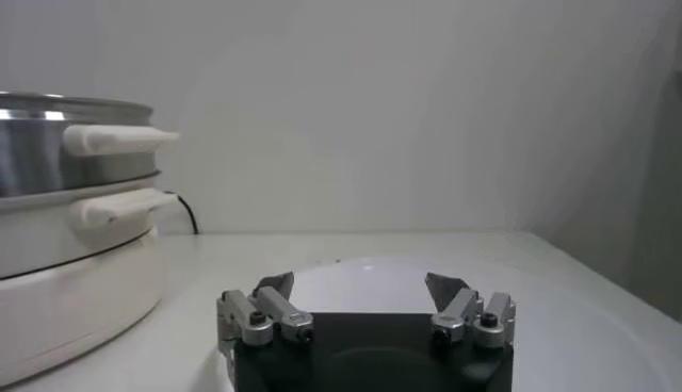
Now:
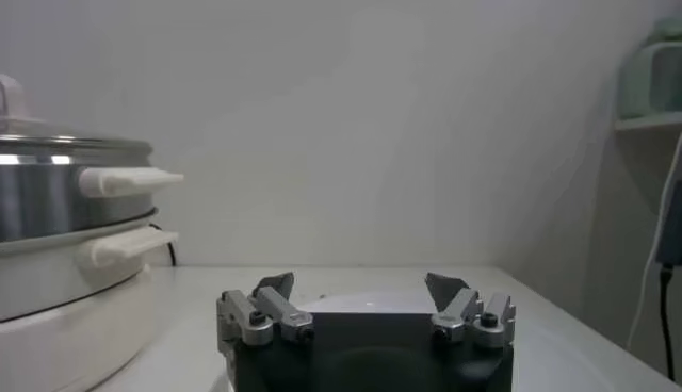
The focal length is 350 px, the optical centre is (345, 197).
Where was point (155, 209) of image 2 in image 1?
[158, 171]
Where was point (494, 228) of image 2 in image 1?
[528, 190]
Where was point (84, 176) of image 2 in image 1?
[68, 132]
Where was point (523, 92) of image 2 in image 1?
[564, 34]
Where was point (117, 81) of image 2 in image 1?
[129, 48]
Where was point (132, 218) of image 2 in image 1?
[130, 179]
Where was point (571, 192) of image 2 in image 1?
[619, 148]
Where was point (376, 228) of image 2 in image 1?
[397, 192]
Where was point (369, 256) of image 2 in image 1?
[390, 222]
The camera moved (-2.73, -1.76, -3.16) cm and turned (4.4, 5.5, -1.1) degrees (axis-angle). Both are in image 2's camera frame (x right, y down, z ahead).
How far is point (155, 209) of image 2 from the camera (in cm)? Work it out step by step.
In image 1: (158, 171)
Lens distortion: small
Corrected for the turn = (158, 171) rotated by (-4.4, -5.5, 1.1) degrees = (113, 193)
Shift in x = 113 − 155 = -42 px
Pixels from centre = 113 − 345 = -232 px
Depth = (focal length × move right − pixels from centre × move ahead) ÷ shift = (350 × (-2.73) − (-232) × (-3.16)) ÷ (-42) = (-955.5 − 733.12) ÷ (-42) = -1688.62 ÷ (-42) = 40.2 cm
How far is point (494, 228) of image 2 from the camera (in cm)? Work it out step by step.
In image 1: (528, 190)
Lens distortion: small
Corrected for the turn = (528, 190) rotated by (-4.4, -5.5, 1.1) degrees = (487, 220)
Shift in y = 220 − 228 = -8 px, too small to triangulate
Depth by eye ≈ 68.7 cm
